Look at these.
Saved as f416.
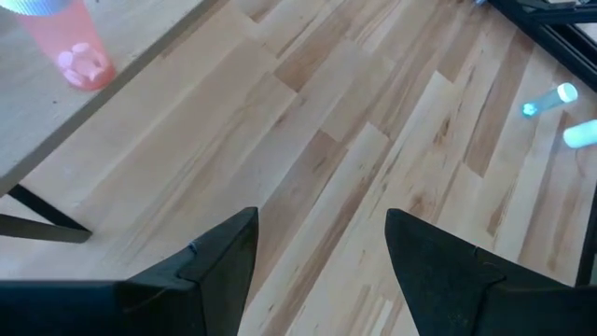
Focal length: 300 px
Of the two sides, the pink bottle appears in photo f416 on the left.
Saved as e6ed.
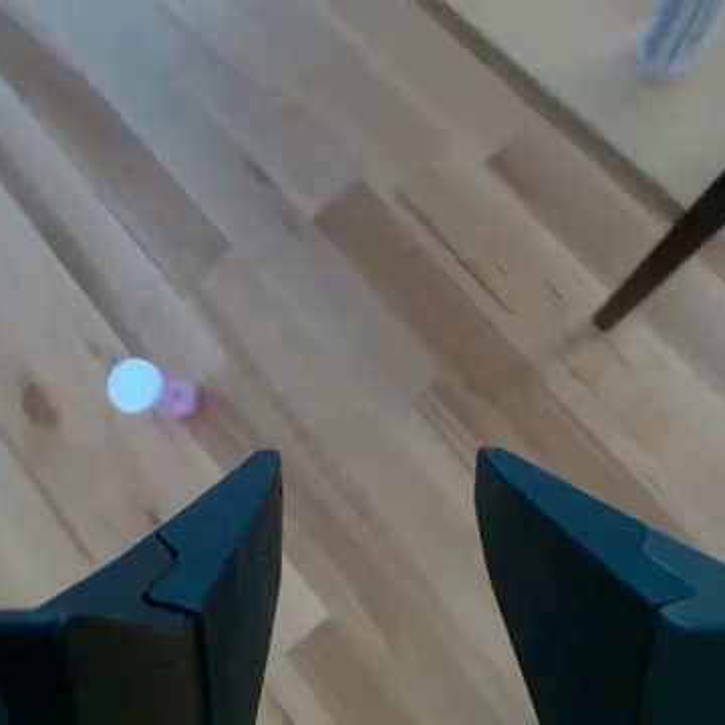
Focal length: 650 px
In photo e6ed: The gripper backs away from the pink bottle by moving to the right.
